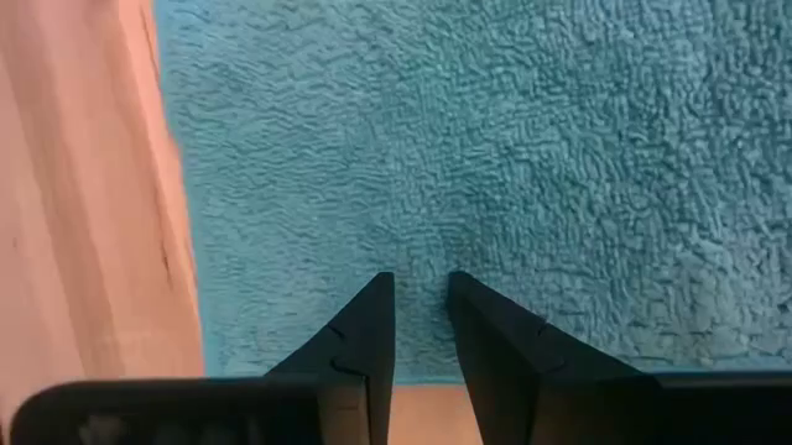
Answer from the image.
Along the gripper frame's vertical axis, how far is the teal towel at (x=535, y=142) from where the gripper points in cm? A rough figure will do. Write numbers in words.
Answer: Four centimetres up
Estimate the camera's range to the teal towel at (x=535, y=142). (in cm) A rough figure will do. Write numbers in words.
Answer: Ten centimetres
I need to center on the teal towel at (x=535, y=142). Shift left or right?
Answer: Right
